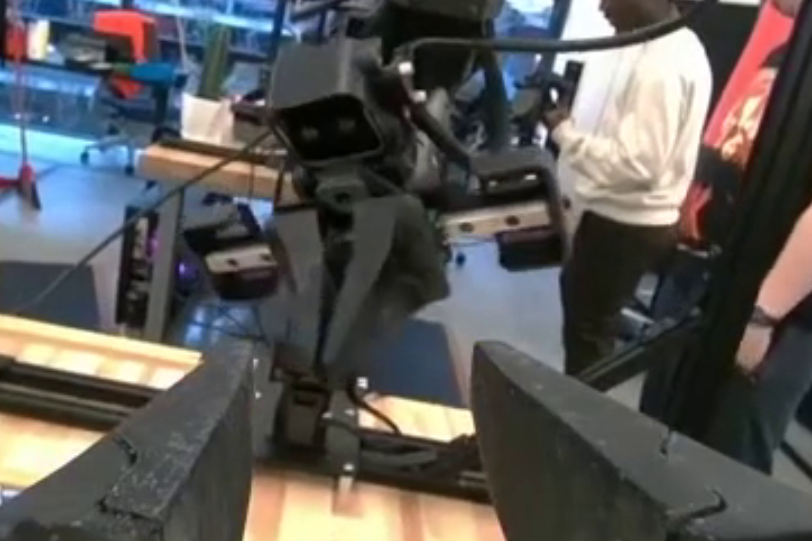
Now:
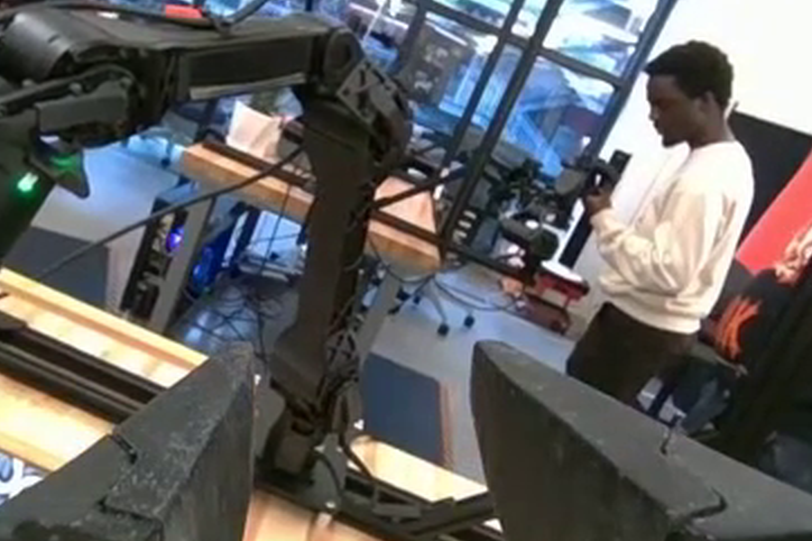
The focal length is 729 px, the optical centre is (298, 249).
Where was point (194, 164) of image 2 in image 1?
[154, 166]
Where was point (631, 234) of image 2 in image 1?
[595, 138]
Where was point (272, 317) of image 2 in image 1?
[266, 299]
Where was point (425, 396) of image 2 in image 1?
[429, 340]
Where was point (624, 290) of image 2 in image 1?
[600, 195]
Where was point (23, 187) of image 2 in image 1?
moved
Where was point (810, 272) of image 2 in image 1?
[759, 149]
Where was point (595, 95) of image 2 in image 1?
[538, 11]
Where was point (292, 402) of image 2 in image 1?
[293, 381]
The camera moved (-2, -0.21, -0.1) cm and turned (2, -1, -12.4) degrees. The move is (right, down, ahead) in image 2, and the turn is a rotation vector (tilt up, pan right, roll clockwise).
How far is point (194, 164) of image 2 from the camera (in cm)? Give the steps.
Match in image 1: (154, 166)
Lens distortion: small
Corrected for the turn = (154, 166) rotated by (-2, 1, 12.4) degrees = (186, 164)
Shift in x = 186 − 194 = -8 px, too small to triangulate
Depth ≈ 205.6 cm
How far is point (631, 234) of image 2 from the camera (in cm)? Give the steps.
Match in image 1: (595, 138)
Lens distortion: small
Corrected for the turn = (595, 138) rotated by (-2, 1, 12.4) degrees = (623, 231)
Shift in x = 623 − 631 = -8 px, too small to triangulate
Depth ≈ 197.6 cm
